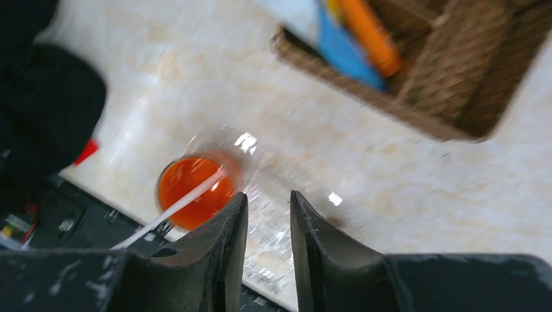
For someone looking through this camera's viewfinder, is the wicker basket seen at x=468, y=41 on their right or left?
right
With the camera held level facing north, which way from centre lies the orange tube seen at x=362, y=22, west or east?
east
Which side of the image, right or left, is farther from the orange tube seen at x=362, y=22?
left
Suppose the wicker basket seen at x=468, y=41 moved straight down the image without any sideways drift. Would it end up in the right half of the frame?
yes
